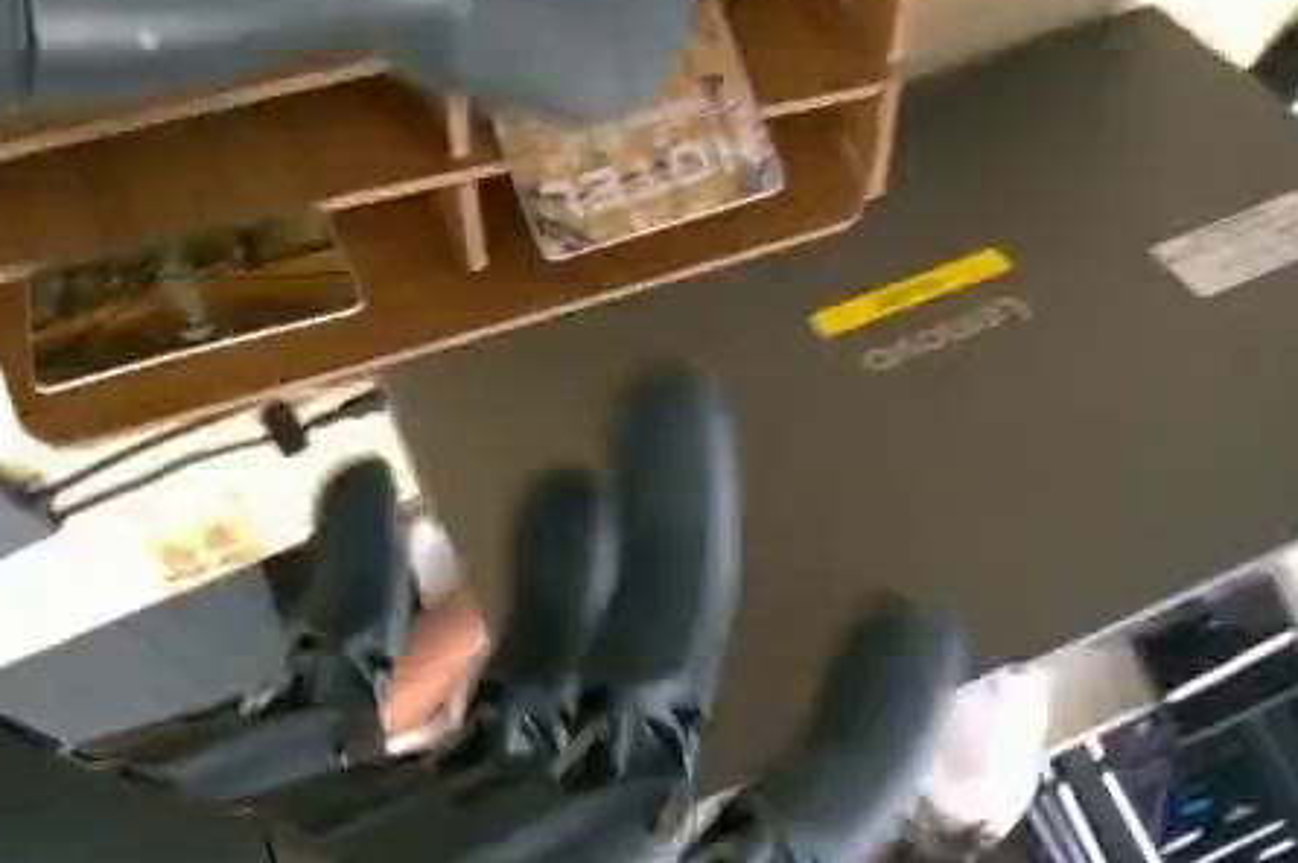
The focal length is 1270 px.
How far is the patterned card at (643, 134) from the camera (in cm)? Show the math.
Real size: about 5.4 cm
Endpoints: (513, 183), (751, 94)
Apparent size = sqrt((751 - 513)^2 + (183 - 94)^2) = 254 px
Distance from the camera = focal length * real size / apparent size = 1270 * 5.4 / 254 = 27.0 cm
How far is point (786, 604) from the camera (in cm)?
36.9
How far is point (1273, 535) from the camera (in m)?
0.365
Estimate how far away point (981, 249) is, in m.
0.450
